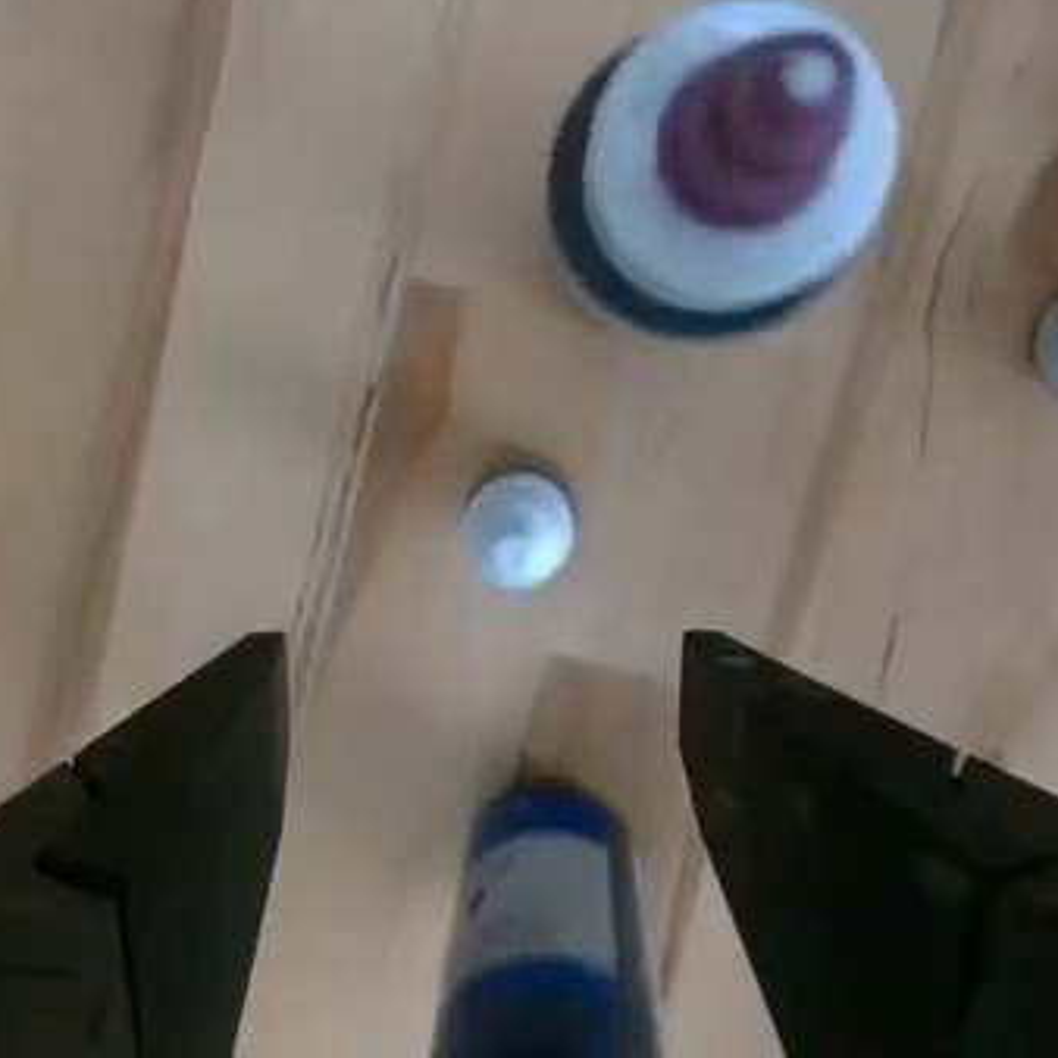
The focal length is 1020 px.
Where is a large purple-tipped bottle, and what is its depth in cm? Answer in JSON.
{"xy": [727, 158], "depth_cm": 8.4}
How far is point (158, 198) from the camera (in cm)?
19.5
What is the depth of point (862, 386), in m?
0.182
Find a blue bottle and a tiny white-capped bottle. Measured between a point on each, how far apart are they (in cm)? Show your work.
Blue bottle: at (546, 909), depth ≈ 15.5 cm
Tiny white-capped bottle: at (524, 527), depth ≈ 15.5 cm
Difference across the image ≈ 5.9 cm
Depth difference = 15.5 - 15.5 = 0.0 cm
Straight-line distance = sqrt(difference across the image^2 + depth difference^2) = sqrt(5.9^2 + 0.0^2) = 5.9 cm
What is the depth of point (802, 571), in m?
0.188
